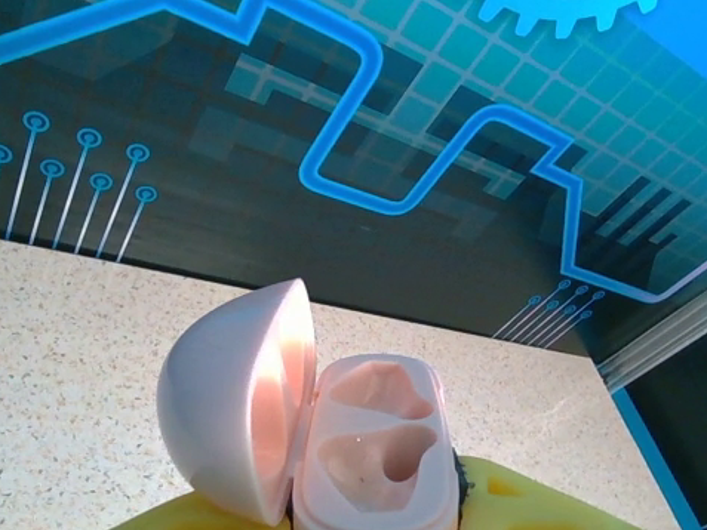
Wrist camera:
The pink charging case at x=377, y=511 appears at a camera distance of 67 mm.
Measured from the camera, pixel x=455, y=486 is 70 mm away.
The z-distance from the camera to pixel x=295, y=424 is 79 mm.
